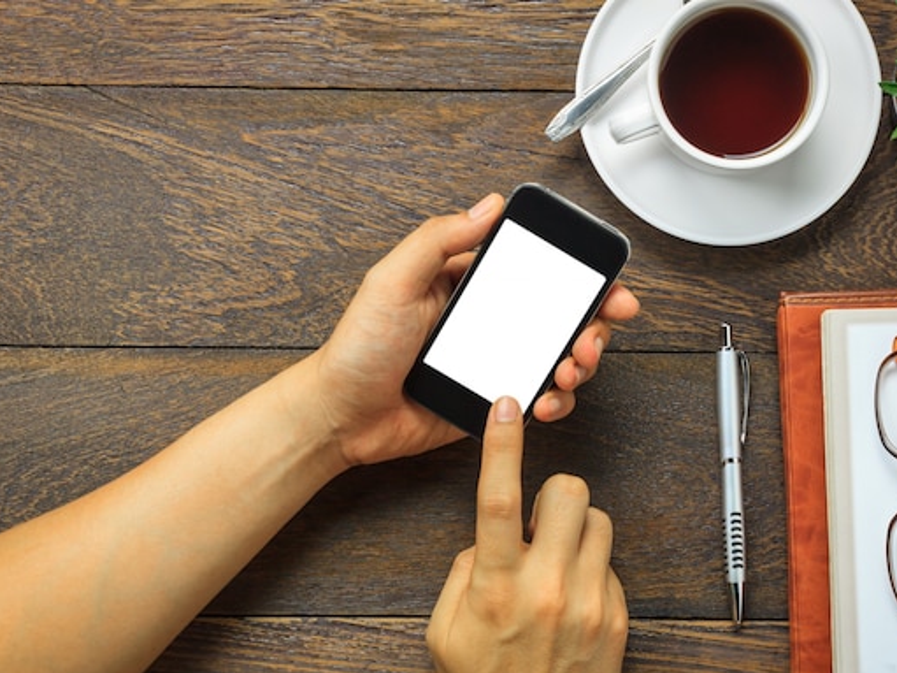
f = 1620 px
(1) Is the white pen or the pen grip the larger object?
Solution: The white pen
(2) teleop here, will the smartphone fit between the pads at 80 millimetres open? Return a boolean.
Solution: True
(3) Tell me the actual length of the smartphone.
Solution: About 116 millimetres
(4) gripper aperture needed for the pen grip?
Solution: About 9 millimetres
